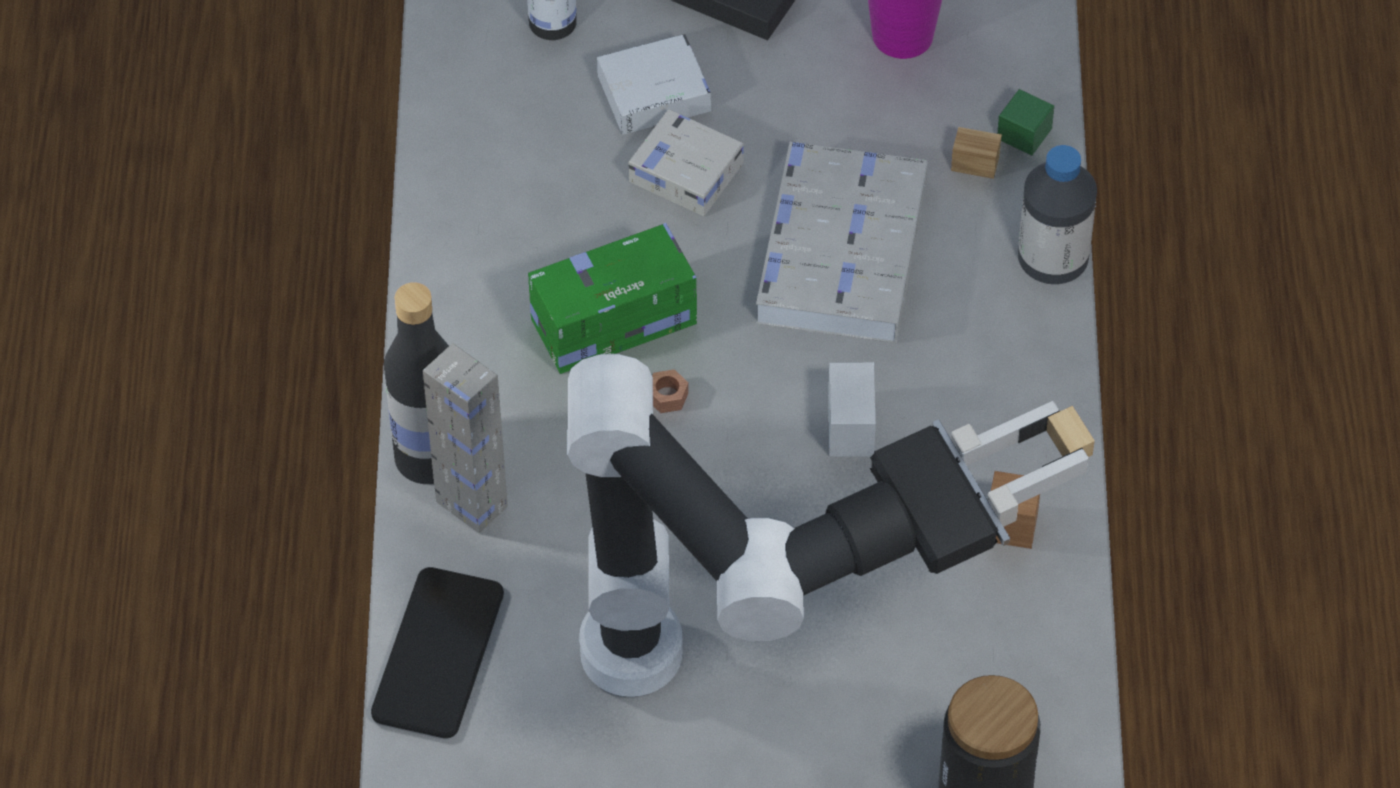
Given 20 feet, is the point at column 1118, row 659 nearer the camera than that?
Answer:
Yes
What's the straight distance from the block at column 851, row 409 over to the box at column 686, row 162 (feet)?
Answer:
1.0
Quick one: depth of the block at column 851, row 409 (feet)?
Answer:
11.8
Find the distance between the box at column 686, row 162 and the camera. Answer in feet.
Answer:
12.4
